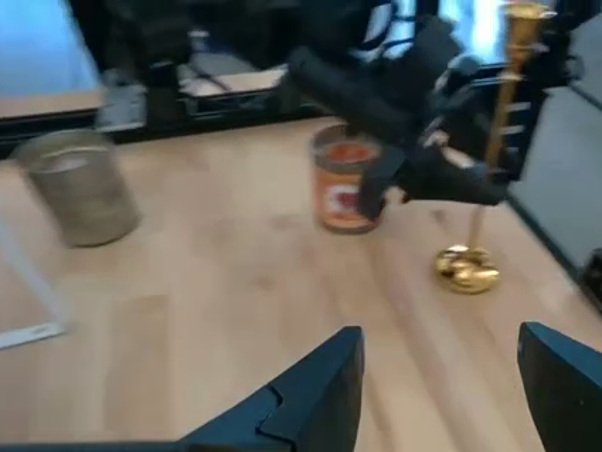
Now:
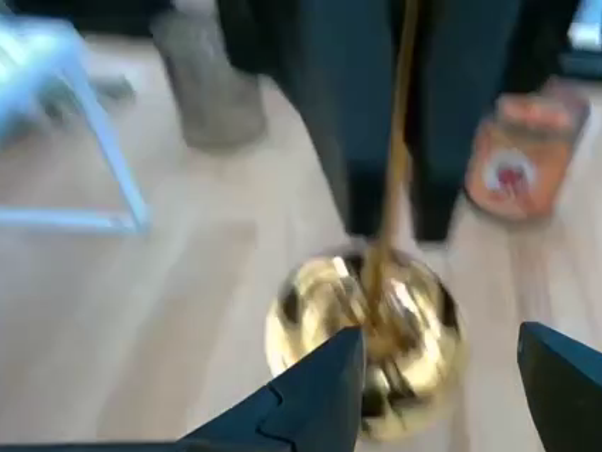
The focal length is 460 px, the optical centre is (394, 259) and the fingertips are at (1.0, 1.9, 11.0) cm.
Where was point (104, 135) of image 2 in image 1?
[15, 261]
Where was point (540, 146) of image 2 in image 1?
[361, 174]
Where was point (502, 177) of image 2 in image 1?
[341, 202]
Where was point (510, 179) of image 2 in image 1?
[348, 202]
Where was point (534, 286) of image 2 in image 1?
[386, 270]
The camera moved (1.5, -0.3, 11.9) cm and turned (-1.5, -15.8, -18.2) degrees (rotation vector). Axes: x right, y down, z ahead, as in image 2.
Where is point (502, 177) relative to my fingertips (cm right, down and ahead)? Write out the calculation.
In image 1: (341, 202)
Lens distortion: small
Corrected for the turn = (341, 202) rotated by (1.5, 15.8, 18.2) degrees = (490, 195)
Parallax in y = 195 − 177 = 18 px
Pixels from centre = 195 − 259 = -64 px
Depth = (focal length × move down − pixels from centre × move ahead) ÷ parallax = (460 × (-0.3) − (-64) × 11.9) ÷ 18 = (-138 − (-761.6)) ÷ 18 = 623.6 ÷ 18 = 34.6 cm
Right of the camera = (x − centre x) × depth ÷ focal length = (502 − 394) × 34.6 ÷ 460 = 8.1 cm
Down from the camera = (y − centre y) × depth ÷ focal length = (177 − 259) × 34.6 ÷ 460 = -6.2 cm
From the fingertips = (right, down, depth) − fingertips = (8.1, -6.2, 34.6) − (1.0, 1.9, 11.0) = (7.1, -8.1, 23.6) cm
Between the fingers? no
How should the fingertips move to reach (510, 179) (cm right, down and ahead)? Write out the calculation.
In image 1: (348, 202)
Lens distortion: small
Corrected for the turn = (348, 202) rotated by (1.5, 15.8, 18.2) degrees = (496, 197)
Parallax in y = 197 − 179 = 18 px
Pixels from centre = 197 − 259 = -62 px
Depth = (focal length × move down − pixels from centre × move ahead) ÷ parallax = (460 × (-0.3) − (-62) × 11.9) ÷ 18 = (-138 − (-737.8)) ÷ 18 = 599.8 ÷ 18 = 33.3 cm
Right of the camera = (x − centre x) × depth ÷ focal length = (510 − 394) × 33.3 ÷ 460 = 8.4 cm
Down from the camera = (y − centre y) × depth ÷ focal length = (179 − 259) × 33.3 ÷ 460 = -5.8 cm
From the fingertips = (right, down, depth) − fingertips = (8.4, -5.8, 33.3) − (1.0, 1.9, 11.0) = (7.4, -7.7, 22.3) cm
Between the fingers? no
